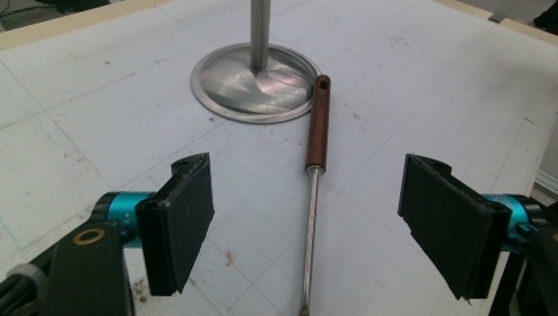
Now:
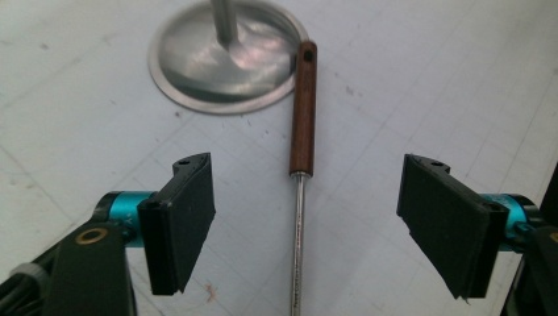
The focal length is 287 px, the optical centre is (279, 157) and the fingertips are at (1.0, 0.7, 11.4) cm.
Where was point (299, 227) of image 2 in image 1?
[313, 208]
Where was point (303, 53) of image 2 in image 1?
[319, 83]
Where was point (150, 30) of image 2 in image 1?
[195, 60]
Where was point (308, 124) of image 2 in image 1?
[323, 132]
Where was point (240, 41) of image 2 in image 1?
[267, 73]
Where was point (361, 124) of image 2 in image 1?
[365, 141]
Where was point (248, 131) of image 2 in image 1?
[270, 137]
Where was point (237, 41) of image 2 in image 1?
[265, 72]
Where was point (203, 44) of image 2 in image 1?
[235, 74]
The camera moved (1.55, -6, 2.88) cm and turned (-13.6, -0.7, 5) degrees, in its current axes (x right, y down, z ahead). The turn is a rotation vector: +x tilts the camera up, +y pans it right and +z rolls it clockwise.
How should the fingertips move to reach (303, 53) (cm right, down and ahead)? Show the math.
Same point in image 1: (319, 83)
Lens distortion: small
Corrected for the turn = (319, 83) rotated by (13.6, 0.7, -5) degrees = (316, 0)
Shift in y = 0 - 53 = -53 px
Pixels from centre = 0 - 157 = -157 px
Depth = (focal length * move down - pixels from centre * move ahead) / shift = (287 * (-6) - (-157) * 2.88) / (-53) = (-1722 - (-452.16)) / (-53) = -1269.84 / (-53) = 24.0 cm
Right of the camera = (x - centre x) * depth / focal length = (303 - 279) * 24.0 / 287 = 2.0 cm
Down from the camera = (y - centre y) * depth / focal length = (53 - 157) * 24.0 / 287 = -8.7 cm
From the fingertips = (right, down, depth) - fingertips = (2.0, -8.7, 24.0) - (1.0, 0.7, 11.4) = (1.0, -9.4, 12.6) cm
Between the fingers? no
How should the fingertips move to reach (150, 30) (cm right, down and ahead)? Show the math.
Same point in image 1: (195, 60)
Lens distortion: small
Corrected for the turn = (195, 60) rotated by (13.6, 0.7, -5) degrees = (177, -15)
Shift in y = -15 - 30 = -45 px
Pixels from centre = -15 - 157 = -172 px
Depth = (focal length * move down - pixels from centre * move ahead) / shift = (287 * (-6) - (-172) * 2.88) / (-45) = (-1722 - (-495.36)) / (-45) = -1226.64 / (-45) = 27.3 cm
Right of the camera ~ -12.4 cm
Down from the camera ~ -12.2 cm
From the fingertips = (right, down, depth) - fingertips = (-12.4, -12.2, 27.3) - (1.0, 0.7, 11.4) = (-13.4, -12.9, 15.9) cm
Between the fingers? no
